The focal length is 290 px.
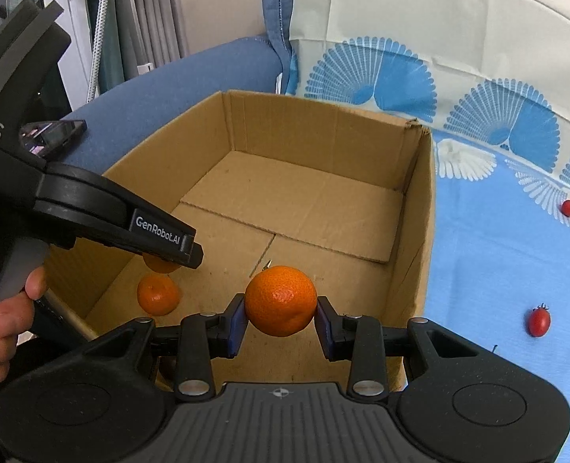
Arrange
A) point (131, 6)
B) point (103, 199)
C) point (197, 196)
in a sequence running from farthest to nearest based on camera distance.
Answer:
point (131, 6) > point (197, 196) > point (103, 199)

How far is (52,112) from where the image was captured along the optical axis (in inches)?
40.62

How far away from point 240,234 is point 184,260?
0.597 feet

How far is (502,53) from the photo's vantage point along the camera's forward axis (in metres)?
0.37

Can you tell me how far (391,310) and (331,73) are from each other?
500 millimetres

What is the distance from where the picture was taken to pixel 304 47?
0.53m

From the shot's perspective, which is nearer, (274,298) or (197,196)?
(274,298)

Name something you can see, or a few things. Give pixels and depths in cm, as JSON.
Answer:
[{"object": "blue patterned cloth", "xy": [501, 263], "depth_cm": 31.4}, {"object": "loose mandarin", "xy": [157, 293], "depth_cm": 23.9}, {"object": "box", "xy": [422, 220], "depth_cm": 21.2}]

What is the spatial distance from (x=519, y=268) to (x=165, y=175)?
0.47 metres

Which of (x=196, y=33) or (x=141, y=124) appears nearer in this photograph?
(x=141, y=124)

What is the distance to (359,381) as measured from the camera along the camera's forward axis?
0.197ft

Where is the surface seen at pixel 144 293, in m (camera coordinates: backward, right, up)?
(-0.237, -0.124, -0.054)

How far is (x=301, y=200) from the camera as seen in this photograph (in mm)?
365

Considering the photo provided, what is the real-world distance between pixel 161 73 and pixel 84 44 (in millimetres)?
668

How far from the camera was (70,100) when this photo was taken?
771mm

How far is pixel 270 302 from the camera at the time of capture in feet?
0.41

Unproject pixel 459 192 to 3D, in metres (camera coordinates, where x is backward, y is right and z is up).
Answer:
(-0.410, 0.277, 0.062)

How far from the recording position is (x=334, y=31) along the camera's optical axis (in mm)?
488
